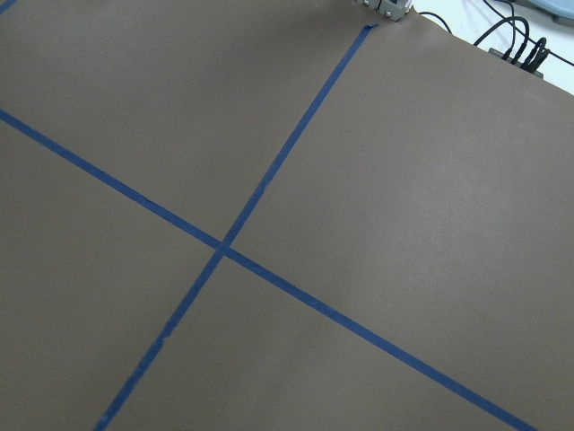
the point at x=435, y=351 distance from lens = 0.408 m
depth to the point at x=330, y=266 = 0.430 m
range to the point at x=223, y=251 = 0.427 m
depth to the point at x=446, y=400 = 0.393 m
